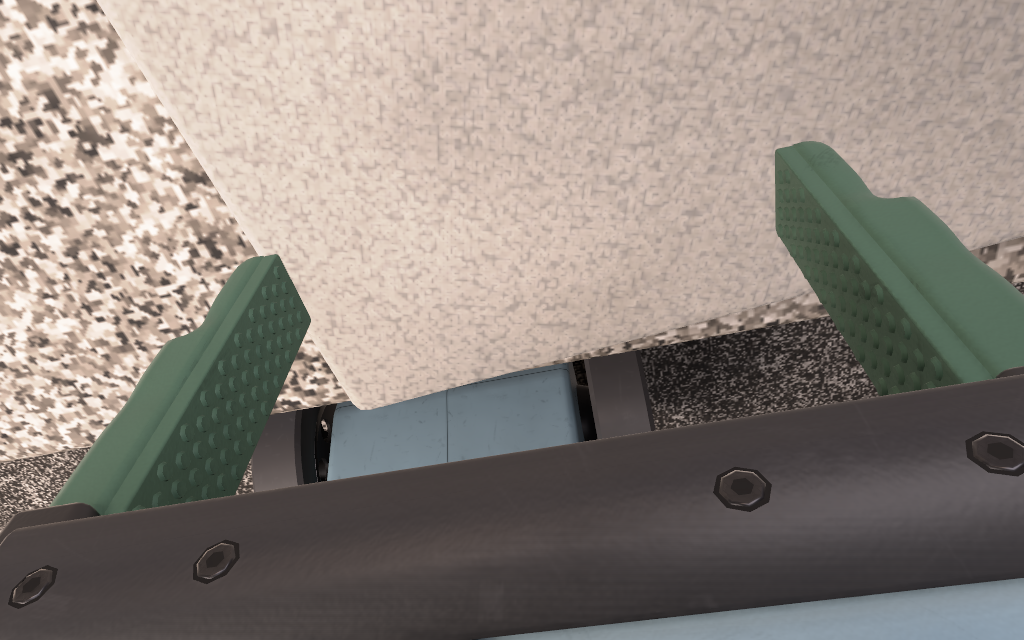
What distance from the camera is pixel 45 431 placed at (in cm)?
27.4

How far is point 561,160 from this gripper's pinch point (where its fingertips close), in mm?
53

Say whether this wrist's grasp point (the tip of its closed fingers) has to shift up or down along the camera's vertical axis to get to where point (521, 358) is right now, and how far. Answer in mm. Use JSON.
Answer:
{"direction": "down", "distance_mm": 31}

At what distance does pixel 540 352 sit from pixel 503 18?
0.358ft

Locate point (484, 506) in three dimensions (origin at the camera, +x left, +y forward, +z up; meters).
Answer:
(0.003, 0.063, -0.018)

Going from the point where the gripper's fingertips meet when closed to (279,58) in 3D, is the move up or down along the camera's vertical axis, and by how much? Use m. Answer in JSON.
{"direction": "up", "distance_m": 0.052}

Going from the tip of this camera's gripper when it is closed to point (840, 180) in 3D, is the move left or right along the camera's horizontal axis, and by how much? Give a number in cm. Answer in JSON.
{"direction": "right", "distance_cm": 5.7}

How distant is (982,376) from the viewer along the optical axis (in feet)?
0.257

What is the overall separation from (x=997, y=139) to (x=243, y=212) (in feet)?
0.727

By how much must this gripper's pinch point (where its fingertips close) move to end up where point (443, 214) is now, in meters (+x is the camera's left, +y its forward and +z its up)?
(0.023, 0.053, 0.015)

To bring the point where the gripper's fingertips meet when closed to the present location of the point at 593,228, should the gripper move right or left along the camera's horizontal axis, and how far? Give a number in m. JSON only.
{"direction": "right", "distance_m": 0.023}

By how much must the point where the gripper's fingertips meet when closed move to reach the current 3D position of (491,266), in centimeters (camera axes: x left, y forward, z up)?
(0.9, 6.3, -0.1)

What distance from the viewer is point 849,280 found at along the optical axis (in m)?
0.107

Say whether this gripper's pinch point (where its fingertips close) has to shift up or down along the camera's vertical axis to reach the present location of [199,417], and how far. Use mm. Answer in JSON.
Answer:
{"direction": "down", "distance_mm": 34}

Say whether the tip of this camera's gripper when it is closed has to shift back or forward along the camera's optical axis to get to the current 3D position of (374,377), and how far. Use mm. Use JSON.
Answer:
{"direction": "forward", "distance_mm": 90}

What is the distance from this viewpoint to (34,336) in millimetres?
247

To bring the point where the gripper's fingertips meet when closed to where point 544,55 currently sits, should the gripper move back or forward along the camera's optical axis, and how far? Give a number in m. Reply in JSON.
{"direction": "forward", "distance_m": 0.027}

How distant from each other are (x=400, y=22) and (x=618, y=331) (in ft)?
0.388

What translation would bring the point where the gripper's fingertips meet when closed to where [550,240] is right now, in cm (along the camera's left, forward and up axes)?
(-1.0, 5.8, 0.7)

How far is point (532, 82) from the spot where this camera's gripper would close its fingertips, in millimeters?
56
